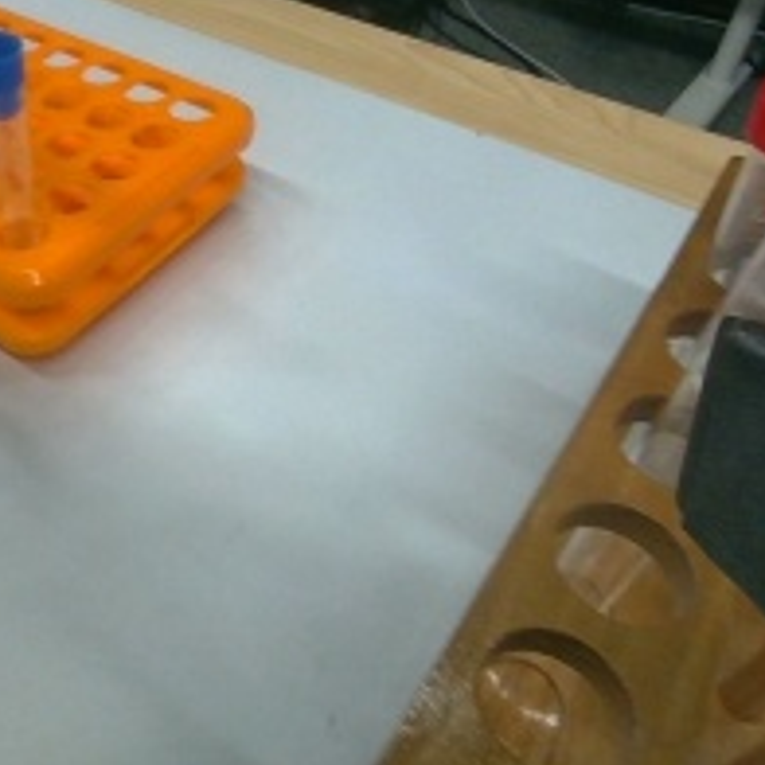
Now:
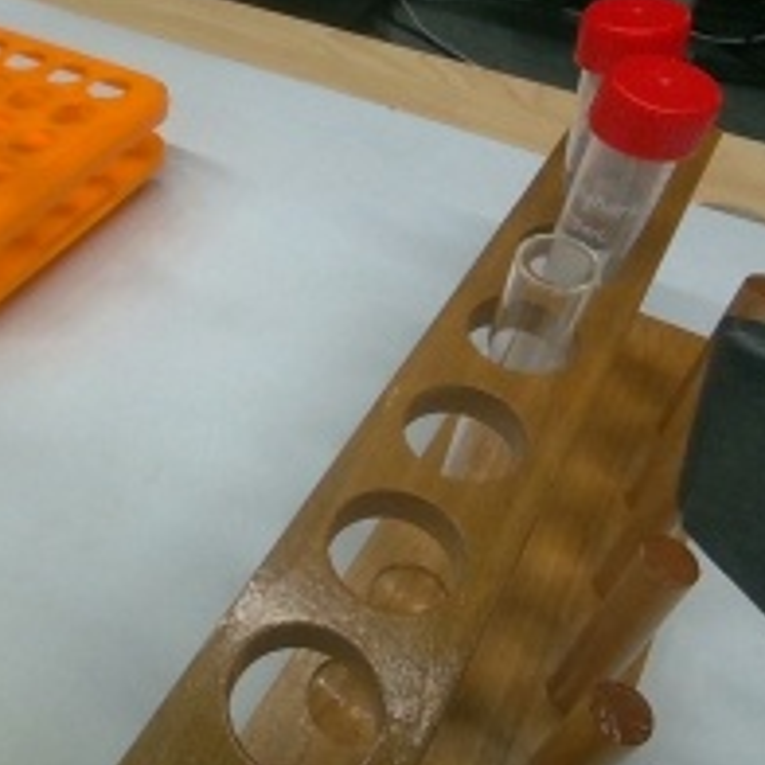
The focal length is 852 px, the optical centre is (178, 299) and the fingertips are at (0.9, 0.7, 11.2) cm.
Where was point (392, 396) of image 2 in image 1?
[538, 512]
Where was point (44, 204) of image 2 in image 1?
[127, 236]
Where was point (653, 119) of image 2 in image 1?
out of view
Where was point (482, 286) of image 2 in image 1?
[632, 381]
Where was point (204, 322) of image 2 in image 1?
[288, 364]
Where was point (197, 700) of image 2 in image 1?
out of view
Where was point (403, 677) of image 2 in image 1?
out of view
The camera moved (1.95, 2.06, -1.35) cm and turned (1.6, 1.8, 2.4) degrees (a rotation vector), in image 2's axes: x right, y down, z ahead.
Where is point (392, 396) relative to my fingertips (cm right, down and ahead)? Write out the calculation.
Same point in image 1: (538, 512)
Lens distortion: small
Corrected for the turn = (538, 512) rotated by (-1.6, -1.8, -2.4) degrees = (518, 520)
Parallax in x = 518 − 392 = 126 px
Pixels from centre = 518 − 178 = 340 px
Depth = (focal length × move right − pixels from centre × move ahead) ÷ parallax = (852 × 1.95 − 340 × (-1.35)) ÷ 126 = (1661.4 − (-459)) ÷ 126 = 2120.4 ÷ 126 = 16.8 cm
Right of the camera = (x − centre x) × depth ÷ focal length = (392 − 178) × 16.8 ÷ 852 = 4.2 cm
Down from the camera = (y − centre y) × depth ÷ focal length = (396 − 299) × 16.8 ÷ 852 = 1.9 cm
From the fingertips = (right, down, depth) − fingertips = (4.2, 1.9, 16.8) − (0.9, 0.7, 11.2) = (3.3, 1.2, 5.6) cm
Is that point where the fingertips would close? no
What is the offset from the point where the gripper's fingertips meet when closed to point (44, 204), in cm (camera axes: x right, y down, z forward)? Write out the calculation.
Same point in image 1: (127, 236)
Lens distortion: small
Corrected for the turn = (127, 236) rotated by (-1.6, -1.8, -2.4) degrees = (98, 263)
Parallax in y = 263 − 204 = 59 px
Pixels from centre = 263 − 299 = -36 px
Depth = (focal length × move down − pixels from centre × move ahead) ÷ parallax = (852 × 2.06 − (-36) × (-1.35)) ÷ 59 = (1755.12 − 48.6) ÷ 59 = 1706.52 ÷ 59 = 28.9 cm
Right of the camera = (x − centre x) × depth ÷ focal length = (44 − 178) × 28.9 ÷ 852 = -4.5 cm
Down from the camera = (y − centre y) × depth ÷ focal length = (204 − 299) × 28.9 ÷ 852 = -3.2 cm
From the fingertips = (right, down, depth) − fingertips = (-4.5, -3.2, 28.9) − (0.9, 0.7, 11.2) = (-5.4, -3.9, 17.7) cm
Is that point where the fingertips would close? no
